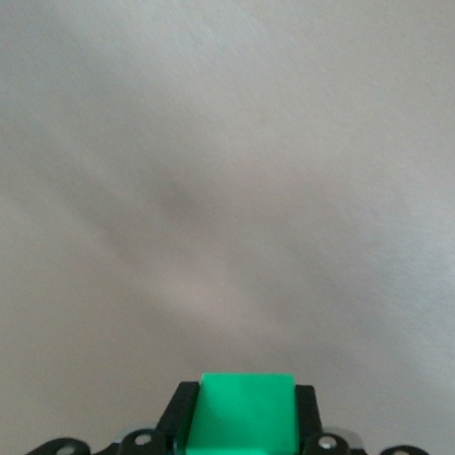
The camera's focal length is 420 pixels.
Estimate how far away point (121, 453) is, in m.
0.110
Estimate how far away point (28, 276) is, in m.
0.240
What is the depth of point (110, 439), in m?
0.277
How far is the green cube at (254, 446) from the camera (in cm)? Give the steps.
Physical size ≈ 3.2 cm
Opposite edges: (188, 446), (297, 446)
Apparent size = 297 − 188 = 109 px
Distance from the camera = focal length × physical size ÷ apparent size = 420 × 3.2 ÷ 109 = 12.3 cm
